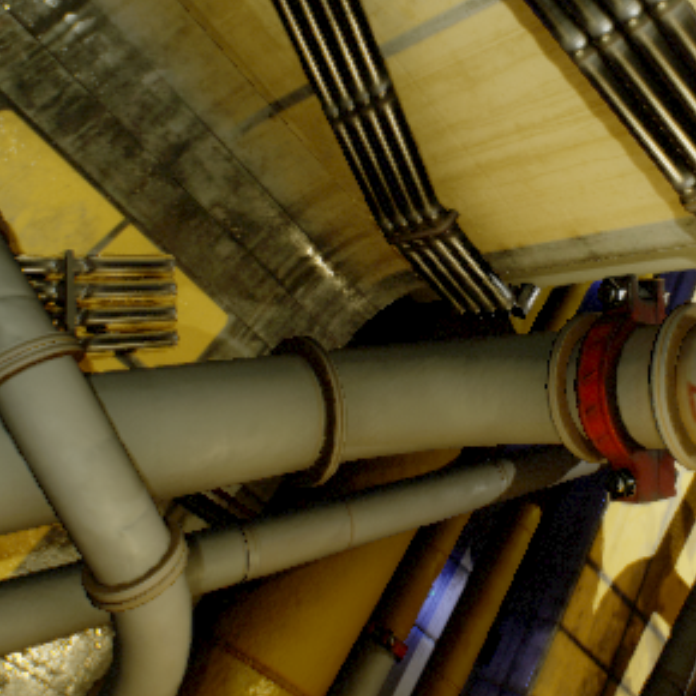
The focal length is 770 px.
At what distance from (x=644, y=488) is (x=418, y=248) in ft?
4.82

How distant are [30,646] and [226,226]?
186cm

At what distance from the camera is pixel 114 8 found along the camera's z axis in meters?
3.48

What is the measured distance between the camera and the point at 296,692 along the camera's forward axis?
12.4 feet

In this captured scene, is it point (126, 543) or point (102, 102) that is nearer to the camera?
point (126, 543)

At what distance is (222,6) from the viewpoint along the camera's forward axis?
3.21 m

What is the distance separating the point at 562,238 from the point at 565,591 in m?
3.00

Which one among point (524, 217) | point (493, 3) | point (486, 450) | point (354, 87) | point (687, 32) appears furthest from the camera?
point (486, 450)

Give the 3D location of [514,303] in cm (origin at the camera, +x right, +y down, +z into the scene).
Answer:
(81, -22, 359)

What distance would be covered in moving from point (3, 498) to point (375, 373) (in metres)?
1.41

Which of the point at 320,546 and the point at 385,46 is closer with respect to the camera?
the point at 385,46

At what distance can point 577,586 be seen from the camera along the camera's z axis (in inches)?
206

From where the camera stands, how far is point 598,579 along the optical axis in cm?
535

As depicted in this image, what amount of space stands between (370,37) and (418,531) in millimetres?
2968

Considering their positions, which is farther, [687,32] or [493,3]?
[493,3]

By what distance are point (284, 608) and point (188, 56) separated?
2.55 m

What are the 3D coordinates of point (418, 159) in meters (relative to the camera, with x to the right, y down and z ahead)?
(0.31, -0.80, 3.16)

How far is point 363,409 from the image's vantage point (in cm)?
338

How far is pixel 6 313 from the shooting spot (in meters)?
2.67

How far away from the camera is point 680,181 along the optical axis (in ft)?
7.60

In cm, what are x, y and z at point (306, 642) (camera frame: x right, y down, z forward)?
(-14, 130, 381)

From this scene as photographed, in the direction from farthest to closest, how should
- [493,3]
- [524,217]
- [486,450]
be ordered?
[486,450], [524,217], [493,3]

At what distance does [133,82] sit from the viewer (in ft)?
11.9
